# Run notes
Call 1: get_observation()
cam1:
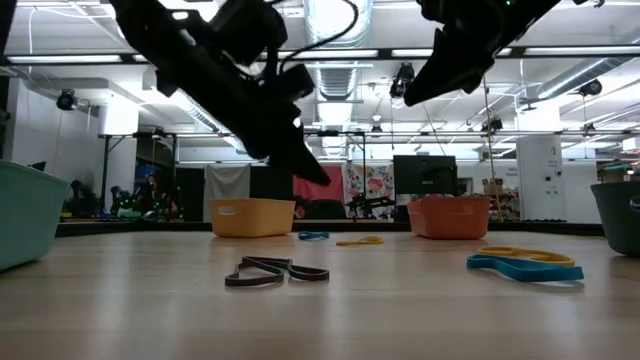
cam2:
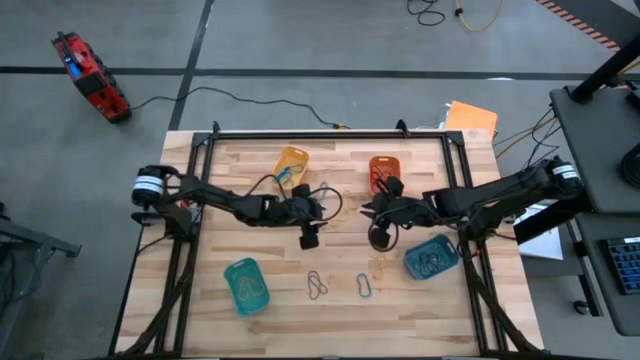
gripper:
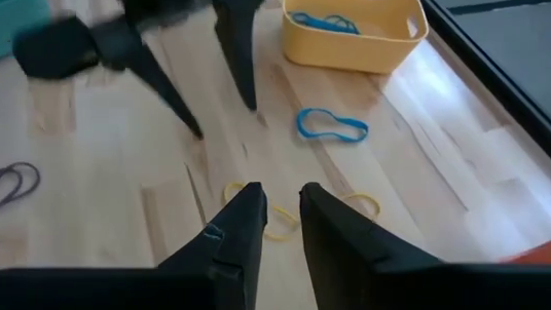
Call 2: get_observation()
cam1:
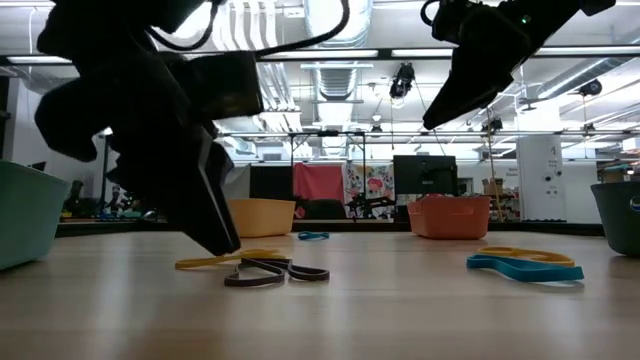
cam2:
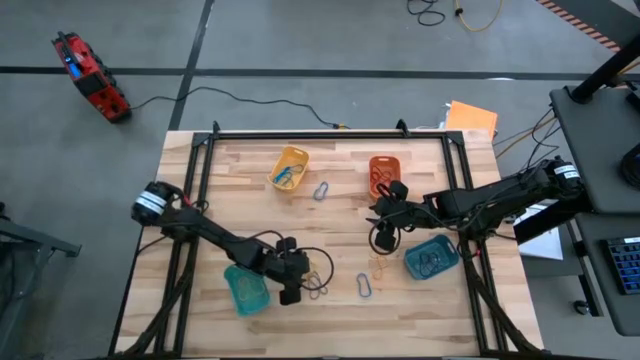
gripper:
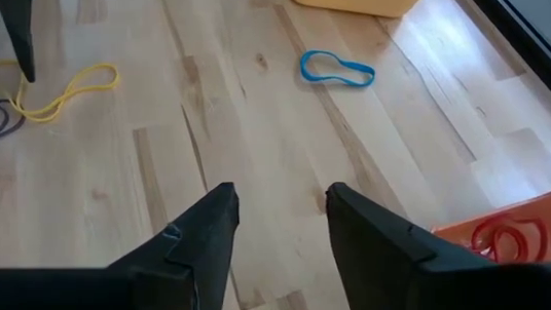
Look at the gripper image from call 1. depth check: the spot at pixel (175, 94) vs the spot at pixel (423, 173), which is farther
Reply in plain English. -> The spot at pixel (423, 173) sits farther back.
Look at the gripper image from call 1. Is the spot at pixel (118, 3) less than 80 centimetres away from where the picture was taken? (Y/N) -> Y
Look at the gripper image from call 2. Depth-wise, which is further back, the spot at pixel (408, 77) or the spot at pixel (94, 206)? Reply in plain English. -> The spot at pixel (408, 77) is more distant.
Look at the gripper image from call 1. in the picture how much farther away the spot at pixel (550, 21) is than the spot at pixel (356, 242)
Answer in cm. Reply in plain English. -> It's 203.9 centimetres deeper.
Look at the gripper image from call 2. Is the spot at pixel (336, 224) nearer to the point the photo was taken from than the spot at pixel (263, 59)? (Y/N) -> Y
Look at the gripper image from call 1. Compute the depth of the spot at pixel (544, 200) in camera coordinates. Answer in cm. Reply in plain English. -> Approximately 33.5 centimetres.
